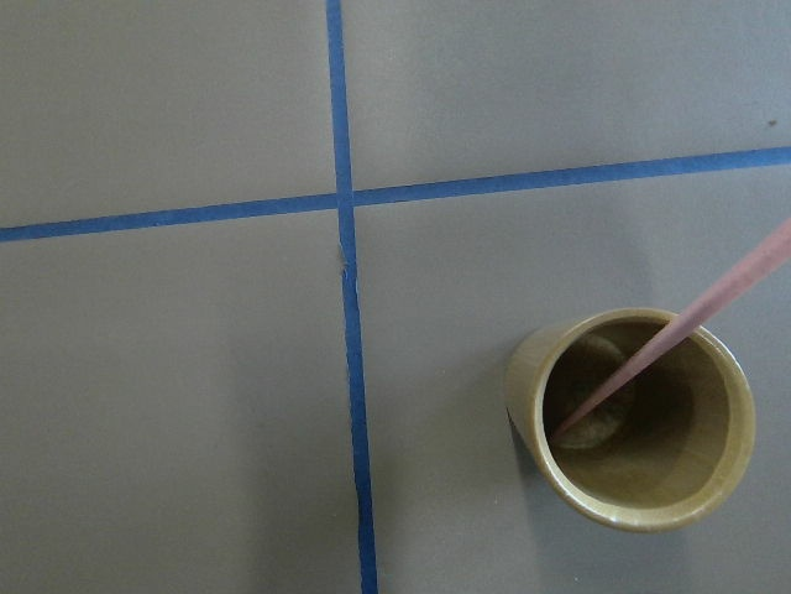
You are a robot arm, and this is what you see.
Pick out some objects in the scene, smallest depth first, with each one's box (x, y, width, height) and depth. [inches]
pink stick: [550, 218, 241, 224], 6.5 in
tan cup: [505, 308, 250, 224], 10.3 in

